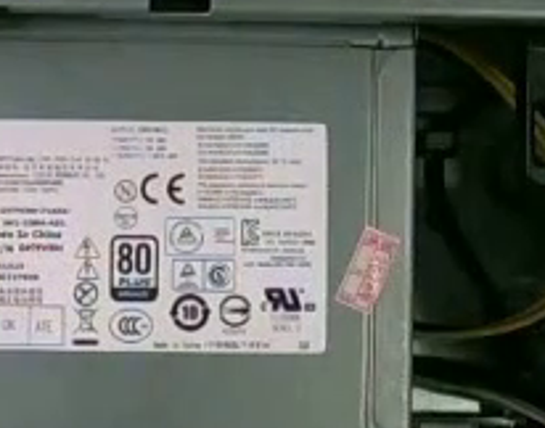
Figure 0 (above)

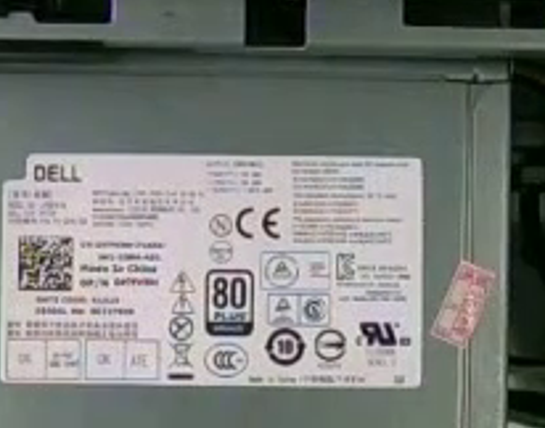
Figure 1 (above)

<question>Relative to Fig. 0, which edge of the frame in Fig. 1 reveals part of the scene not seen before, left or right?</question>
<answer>left</answer>
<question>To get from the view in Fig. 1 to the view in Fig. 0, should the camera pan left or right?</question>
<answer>right</answer>
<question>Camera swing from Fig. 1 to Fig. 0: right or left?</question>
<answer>right</answer>
